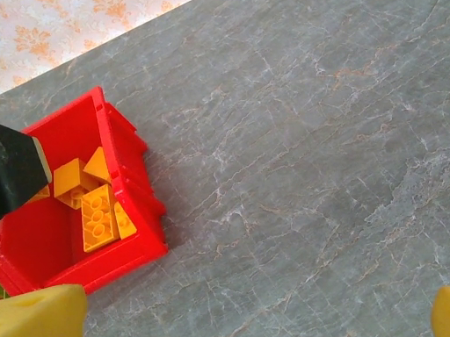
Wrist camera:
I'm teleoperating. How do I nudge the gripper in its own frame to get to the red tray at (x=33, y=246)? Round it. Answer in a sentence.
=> Using the gripper's own axes, the move from the fingertips to the red tray at (x=33, y=246) is 0.20 m left, 0.12 m down and 0.18 m forward.
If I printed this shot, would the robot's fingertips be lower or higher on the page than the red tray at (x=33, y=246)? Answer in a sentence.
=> In the shot, the robot's fingertips appear lower than the red tray at (x=33, y=246).
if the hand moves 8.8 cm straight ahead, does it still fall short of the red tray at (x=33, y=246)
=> yes
